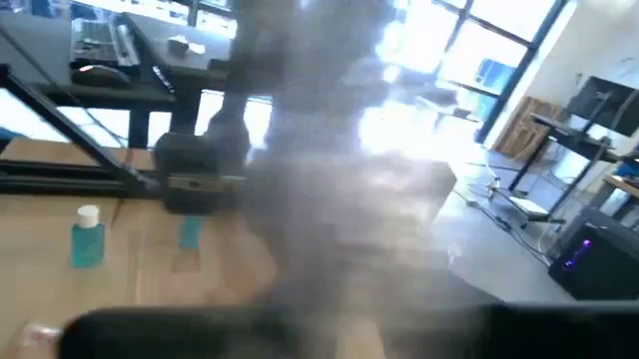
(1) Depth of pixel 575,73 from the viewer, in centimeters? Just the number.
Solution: 439.6
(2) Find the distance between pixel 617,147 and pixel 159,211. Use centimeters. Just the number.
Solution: 355.3
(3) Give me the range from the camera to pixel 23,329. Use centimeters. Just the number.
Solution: 35.1
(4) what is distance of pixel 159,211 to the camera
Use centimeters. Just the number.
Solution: 57.3
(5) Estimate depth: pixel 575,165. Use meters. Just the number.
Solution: 3.568
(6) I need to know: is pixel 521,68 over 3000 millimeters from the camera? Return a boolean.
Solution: True
